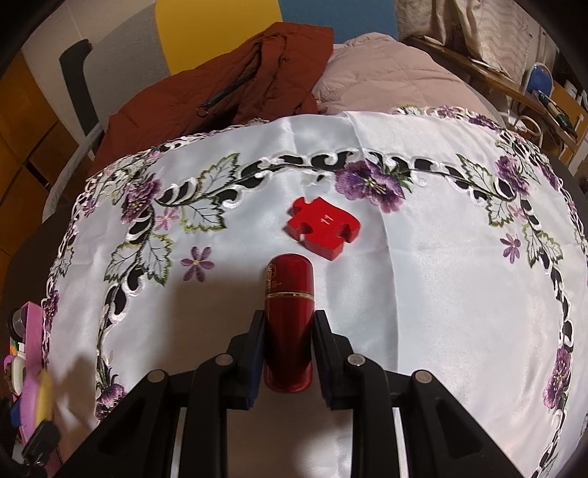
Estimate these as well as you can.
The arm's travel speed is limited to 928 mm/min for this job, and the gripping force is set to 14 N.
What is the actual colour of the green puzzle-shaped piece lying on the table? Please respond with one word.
Red

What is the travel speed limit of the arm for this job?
The arm's travel speed is limited to 928 mm/min.

Taking depth into account, what's the distance between the cloth located at (441, 276) and the spot at pixel (366, 339)?
70 mm

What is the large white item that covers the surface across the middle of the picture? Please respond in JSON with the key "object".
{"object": "embroidered tablecloth"}

Report the depth value at the red tube located at (289, 320).
106 mm

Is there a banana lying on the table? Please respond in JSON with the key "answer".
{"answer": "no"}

Depth comparison between the cloth located at (441, 276) and the rust jacket located at (235, 88): which is farther?
the rust jacket

